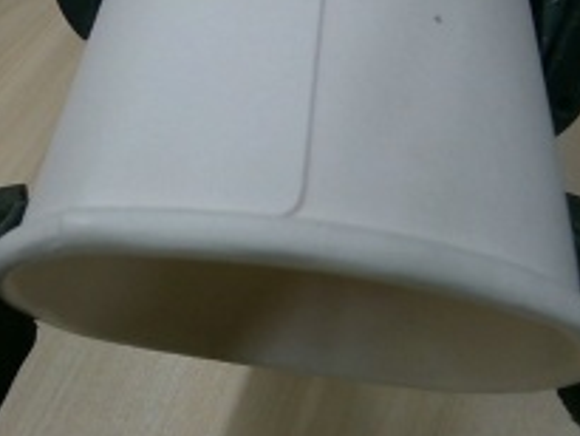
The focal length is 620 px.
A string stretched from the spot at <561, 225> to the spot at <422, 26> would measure 25 millimeters.
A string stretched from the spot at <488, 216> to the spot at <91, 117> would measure 40 millimeters.
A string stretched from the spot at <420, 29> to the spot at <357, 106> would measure 12 millimeters.
